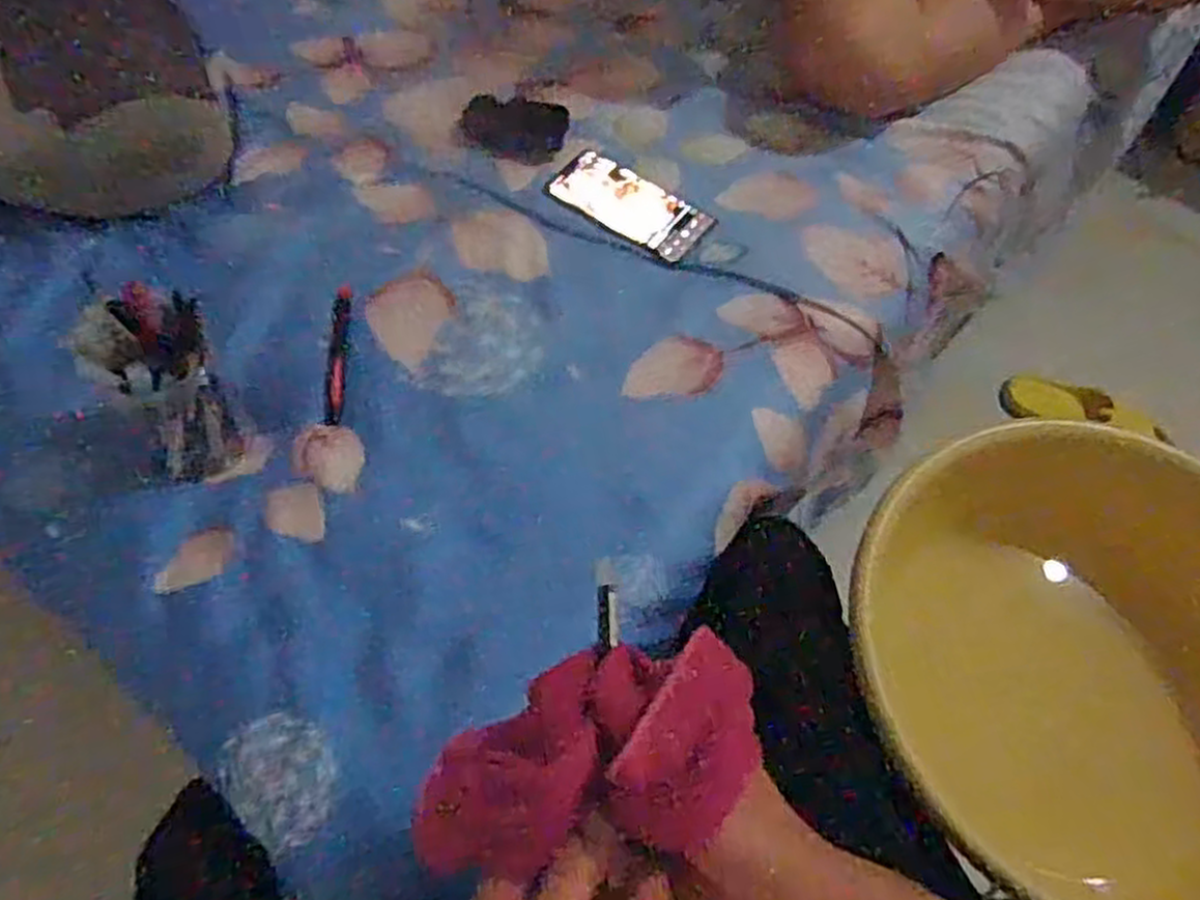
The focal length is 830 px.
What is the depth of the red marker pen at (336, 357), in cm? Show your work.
Opposite edges: (345, 287), (330, 426)
True span across the view ≈ 11.8 cm
Apparent span = √((345 − 330)² + (426 − 287)²) = 140 px
Distance = focal length × true span / apparent span = 830 × 11.8 / 140 = 70.0 cm
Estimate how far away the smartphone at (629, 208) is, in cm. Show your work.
Opposite edges: (562, 169), (696, 246)
True span across the view ≈ 15.2 cm
Apparent span = √((696 − 562)² + (246 − 169)²) = 155 px
Distance = focal length × true span / apparent span = 830 × 15.2 / 155 = 81.4 cm
